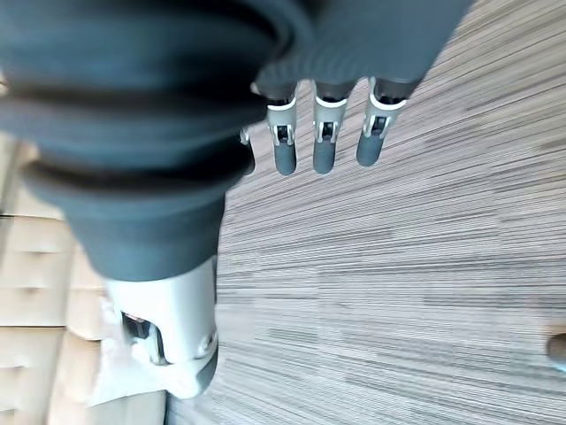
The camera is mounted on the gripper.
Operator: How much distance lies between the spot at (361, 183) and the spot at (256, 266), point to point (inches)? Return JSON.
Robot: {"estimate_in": 18.1}
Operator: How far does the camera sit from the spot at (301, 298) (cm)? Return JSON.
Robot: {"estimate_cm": 84.8}
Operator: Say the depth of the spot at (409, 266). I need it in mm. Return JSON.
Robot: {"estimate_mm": 648}
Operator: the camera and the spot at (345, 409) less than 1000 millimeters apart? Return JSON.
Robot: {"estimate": true}
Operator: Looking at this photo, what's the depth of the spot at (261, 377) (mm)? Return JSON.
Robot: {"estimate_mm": 905}
